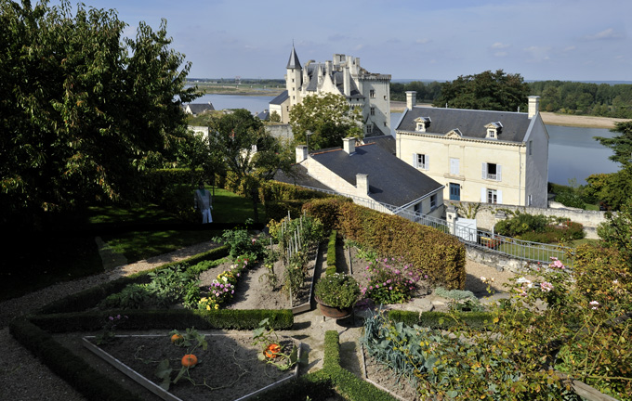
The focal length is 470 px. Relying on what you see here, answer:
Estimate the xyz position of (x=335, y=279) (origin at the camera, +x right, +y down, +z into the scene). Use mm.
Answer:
(484, 2018, 11969)

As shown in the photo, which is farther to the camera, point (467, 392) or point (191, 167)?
point (191, 167)

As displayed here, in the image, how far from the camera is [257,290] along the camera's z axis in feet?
45.9

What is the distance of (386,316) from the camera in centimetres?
1163

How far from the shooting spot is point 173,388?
906 centimetres

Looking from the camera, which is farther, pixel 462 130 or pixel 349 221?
pixel 462 130

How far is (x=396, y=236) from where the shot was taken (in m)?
16.8

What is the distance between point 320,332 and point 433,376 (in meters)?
3.62

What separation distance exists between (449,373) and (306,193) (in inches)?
611

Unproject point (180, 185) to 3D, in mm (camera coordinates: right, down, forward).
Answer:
(-6387, -724, 22266)

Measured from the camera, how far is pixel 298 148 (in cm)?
2700

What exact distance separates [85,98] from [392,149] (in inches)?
1485

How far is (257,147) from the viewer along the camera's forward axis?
94.6ft

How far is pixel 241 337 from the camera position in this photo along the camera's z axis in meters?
11.3

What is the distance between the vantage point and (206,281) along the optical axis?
573 inches

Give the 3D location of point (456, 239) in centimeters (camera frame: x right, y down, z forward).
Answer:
(460, 126, 1541)

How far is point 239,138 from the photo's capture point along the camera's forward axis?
2150 cm

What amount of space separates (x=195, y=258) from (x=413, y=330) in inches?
340

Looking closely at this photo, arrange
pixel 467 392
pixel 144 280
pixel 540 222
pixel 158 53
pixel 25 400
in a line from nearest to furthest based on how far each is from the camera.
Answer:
pixel 467 392 → pixel 25 400 → pixel 144 280 → pixel 158 53 → pixel 540 222

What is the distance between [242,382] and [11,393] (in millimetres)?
4564

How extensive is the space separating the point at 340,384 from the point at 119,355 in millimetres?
4924

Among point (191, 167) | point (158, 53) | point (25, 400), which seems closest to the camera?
point (25, 400)

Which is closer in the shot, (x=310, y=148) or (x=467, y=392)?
(x=467, y=392)
